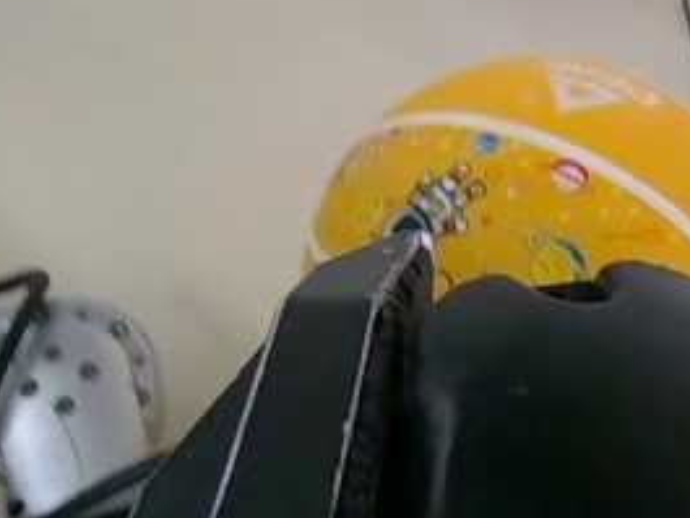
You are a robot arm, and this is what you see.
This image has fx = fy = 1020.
In this image, the depth of the spot at (524, 365) is roughly 7.5 cm.
Seen from the camera, the spot at (69, 477) lies further off than the spot at (555, 303) by about 24.4 cm.
The camera sees the spot at (63, 389) at a depth of 33.9 cm.
The spot at (399, 449) lies at a distance from the spot at (69, 477) of about 27.2 cm.
The spot at (89, 443) lies at roughly 33.3 cm from the camera.
The depth of the spot at (399, 449) is 7.4 cm.
In camera coordinates, the spot at (561, 490) has a depth of 6.7 cm.
The Euclidean distance from the spot at (561, 490) to the spot at (555, 303) measures 2.0 cm.
